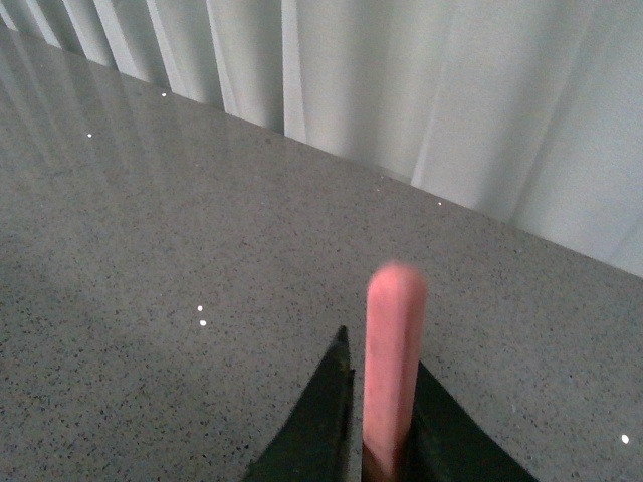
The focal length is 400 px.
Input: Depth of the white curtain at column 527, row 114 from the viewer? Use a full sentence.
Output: Relative to the camera, the white curtain at column 527, row 114 sits at a depth of 0.391 metres.
